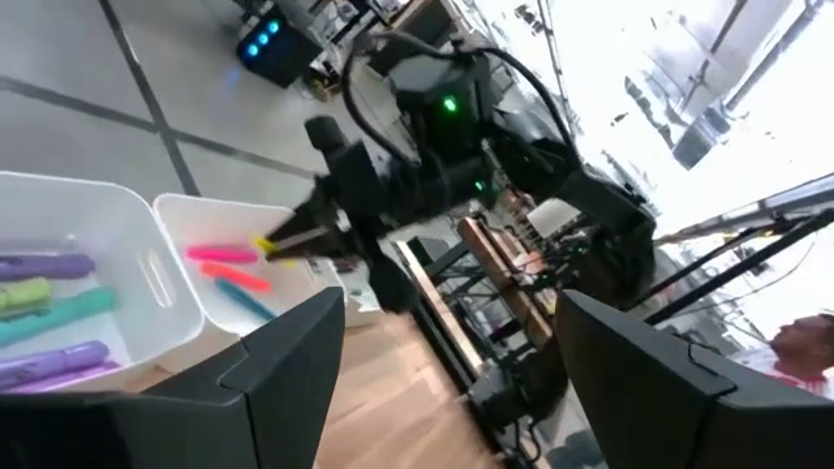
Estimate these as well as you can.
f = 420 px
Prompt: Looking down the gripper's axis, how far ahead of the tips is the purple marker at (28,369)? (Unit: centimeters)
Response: The purple marker at (28,369) is 12.0cm ahead.

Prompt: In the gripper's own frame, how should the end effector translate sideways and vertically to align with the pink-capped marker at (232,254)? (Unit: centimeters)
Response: You'd move 22.7cm left and 12.8cm down.

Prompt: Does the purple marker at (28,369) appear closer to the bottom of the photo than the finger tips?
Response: Yes.

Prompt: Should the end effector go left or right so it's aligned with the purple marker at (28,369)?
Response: From what I can see, left.

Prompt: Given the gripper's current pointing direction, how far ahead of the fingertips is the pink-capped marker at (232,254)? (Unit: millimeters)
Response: 352mm.

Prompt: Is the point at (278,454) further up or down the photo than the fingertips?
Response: The point at (278,454) is further down in the photo.

